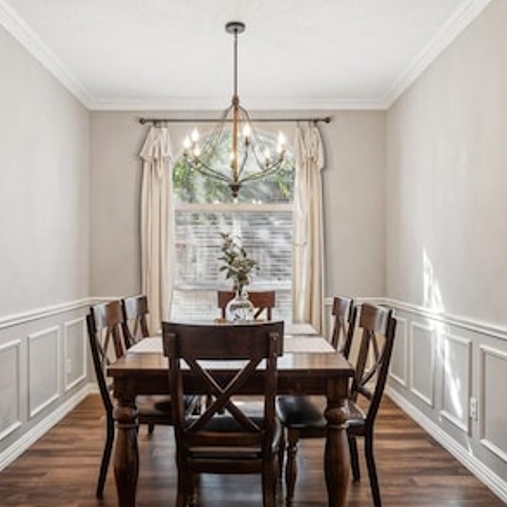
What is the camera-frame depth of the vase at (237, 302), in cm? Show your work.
Opposite edges: (237, 288), (237, 322)
Actual size across the view: about 19.9 cm
Apparent size = 322 - 288 = 34 px
Focal length: about 590 px
Depth = focal length * actual size / apparent size = 590 * 19.9 / 34 = 345.3 cm
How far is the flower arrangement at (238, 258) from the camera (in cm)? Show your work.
Opposite edges: (220, 234), (250, 282)
Actual size across the view: about 31.5 cm
Apparent size = sqrt((250 - 220)^2 + (282 - 234)^2) = 57 px
Depth = focal length * actual size / apparent size = 590 * 31.5 / 57 = 326.1 cm
